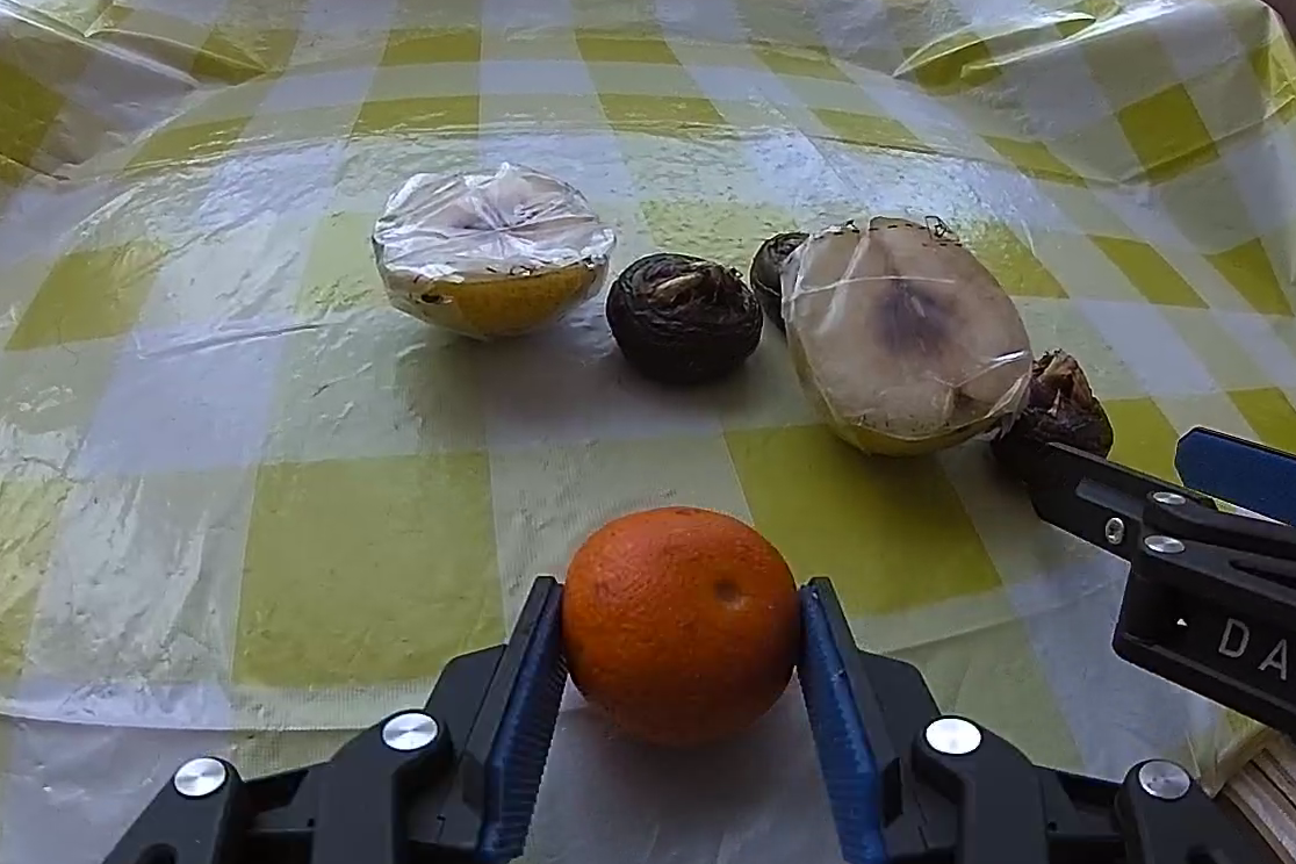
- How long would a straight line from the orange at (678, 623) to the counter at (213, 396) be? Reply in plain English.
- Estimated: 5.5 inches.
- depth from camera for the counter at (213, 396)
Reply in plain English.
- The camera is 6.2 inches from the counter at (213, 396).
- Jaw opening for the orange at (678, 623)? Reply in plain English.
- 1.5 inches wide.
